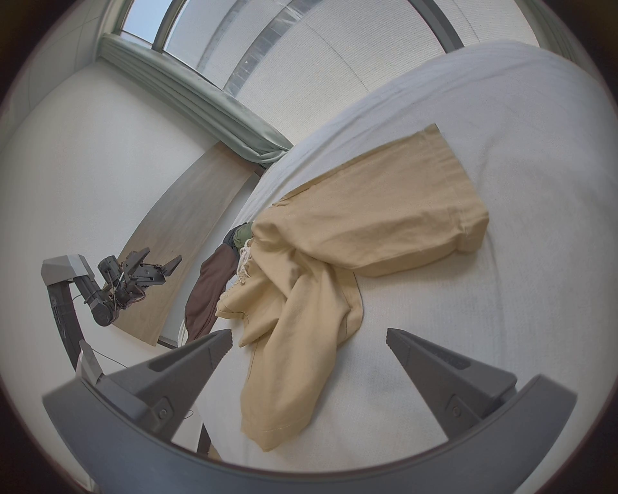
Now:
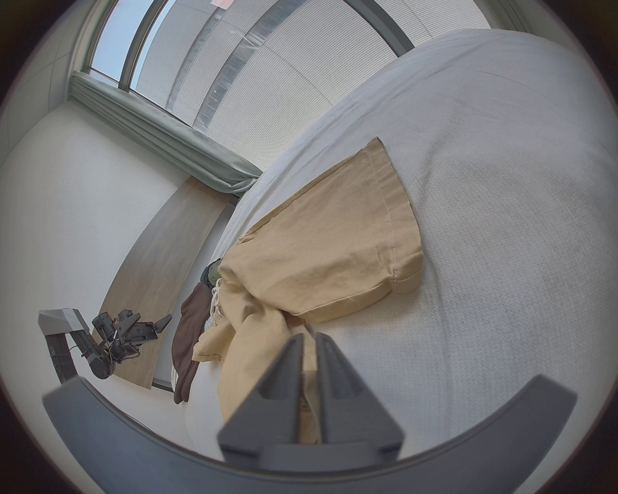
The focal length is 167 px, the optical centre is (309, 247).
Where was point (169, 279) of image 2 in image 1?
[188, 240]
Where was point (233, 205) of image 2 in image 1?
[258, 175]
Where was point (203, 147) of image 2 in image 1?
[236, 113]
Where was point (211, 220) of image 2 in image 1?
[235, 187]
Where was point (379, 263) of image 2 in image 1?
[449, 222]
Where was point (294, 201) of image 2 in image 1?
[339, 171]
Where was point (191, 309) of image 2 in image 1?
[212, 269]
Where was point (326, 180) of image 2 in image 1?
[379, 155]
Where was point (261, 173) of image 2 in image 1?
[291, 146]
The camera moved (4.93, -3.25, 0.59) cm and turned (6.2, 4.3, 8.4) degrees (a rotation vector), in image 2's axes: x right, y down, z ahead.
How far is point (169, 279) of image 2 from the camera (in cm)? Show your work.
Same point in image 1: (188, 240)
Lens distortion: too large to triangulate
Depth by eye ≈ 79.1 cm
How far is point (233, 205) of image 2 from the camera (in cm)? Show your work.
Same point in image 1: (258, 175)
Lens distortion: small
Without the rotation = (258, 175) rotated by (-6.2, -4.3, -8.4) degrees = (238, 203)
Shift in x = 238 − 233 = 5 px, too small to triangulate
Depth by eye ≈ 134.5 cm
